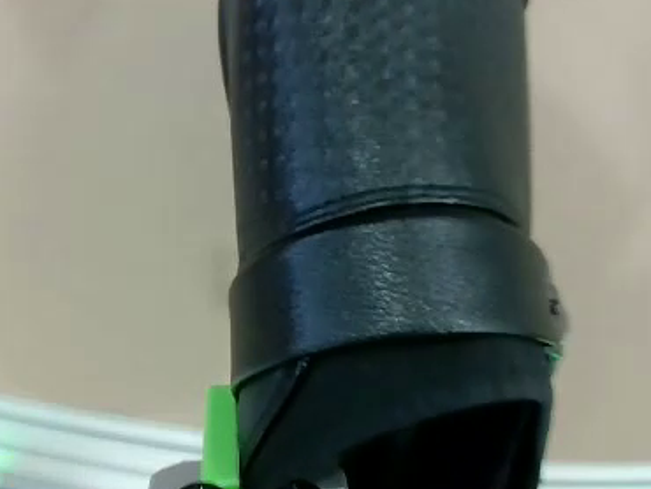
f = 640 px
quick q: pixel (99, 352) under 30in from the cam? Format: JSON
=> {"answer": true}
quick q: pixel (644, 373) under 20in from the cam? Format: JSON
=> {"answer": true}
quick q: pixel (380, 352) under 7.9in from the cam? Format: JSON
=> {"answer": true}
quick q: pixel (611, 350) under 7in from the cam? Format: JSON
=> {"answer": false}
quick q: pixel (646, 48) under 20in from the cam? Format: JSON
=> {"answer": true}
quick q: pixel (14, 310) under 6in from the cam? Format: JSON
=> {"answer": false}
